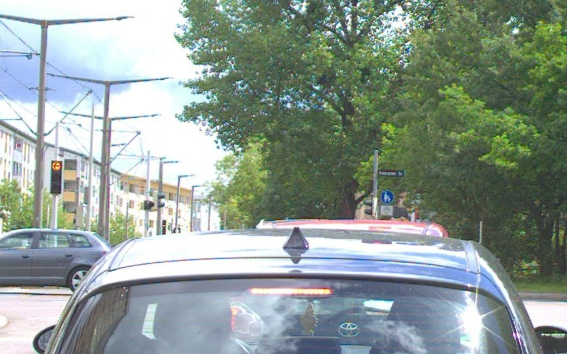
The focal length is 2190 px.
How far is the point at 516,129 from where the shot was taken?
64.5 metres

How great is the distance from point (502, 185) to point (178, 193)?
35.8 feet

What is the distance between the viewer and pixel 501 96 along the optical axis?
70606 mm

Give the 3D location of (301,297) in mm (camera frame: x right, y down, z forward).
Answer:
(45, 303, 5524)

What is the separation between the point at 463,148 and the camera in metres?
67.9

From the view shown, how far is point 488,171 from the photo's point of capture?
223ft

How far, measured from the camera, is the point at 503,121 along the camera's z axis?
64475 mm

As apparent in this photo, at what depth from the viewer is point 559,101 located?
2599 inches

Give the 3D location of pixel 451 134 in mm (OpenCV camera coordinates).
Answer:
(5251, -1311, 68332)

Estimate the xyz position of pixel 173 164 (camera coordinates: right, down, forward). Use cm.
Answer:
(-335, -36, 6688)

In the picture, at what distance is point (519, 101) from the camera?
70.1m

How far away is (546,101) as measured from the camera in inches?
2673

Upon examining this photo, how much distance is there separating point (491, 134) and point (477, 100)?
1190 millimetres

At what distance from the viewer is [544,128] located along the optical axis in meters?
63.9
